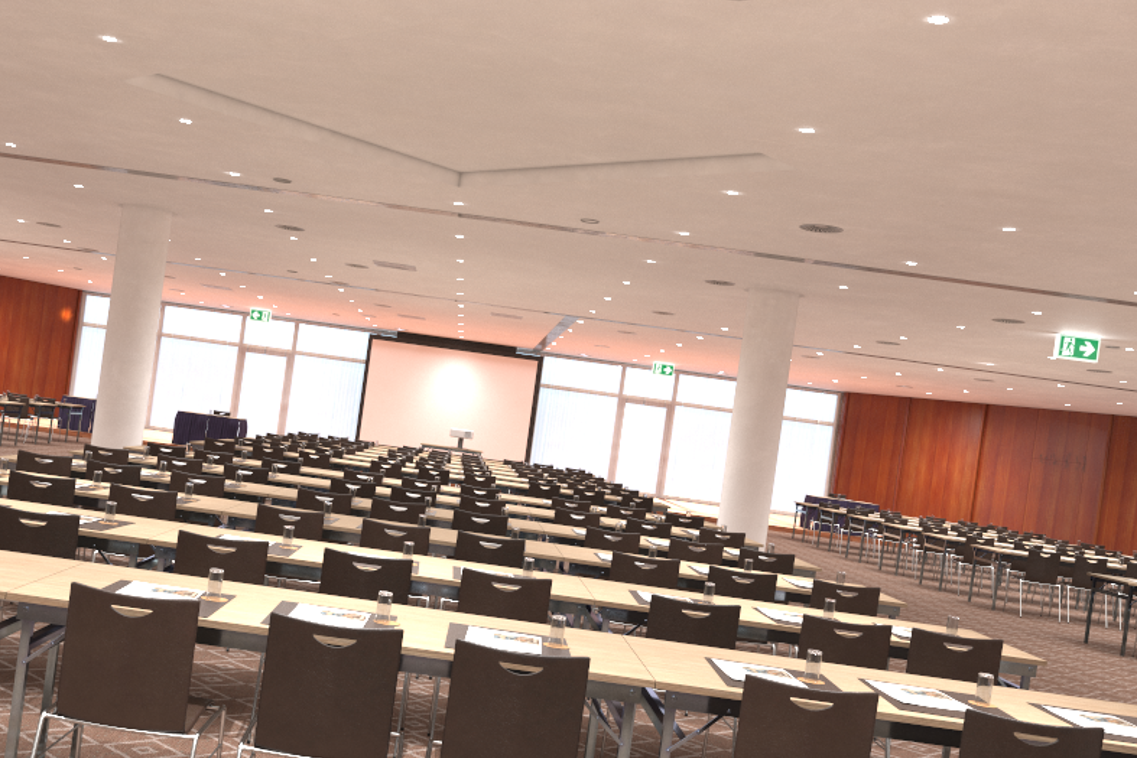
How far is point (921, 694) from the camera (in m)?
4.81
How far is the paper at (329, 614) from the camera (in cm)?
482.0
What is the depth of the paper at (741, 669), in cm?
482.0
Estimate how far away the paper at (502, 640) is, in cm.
481.4
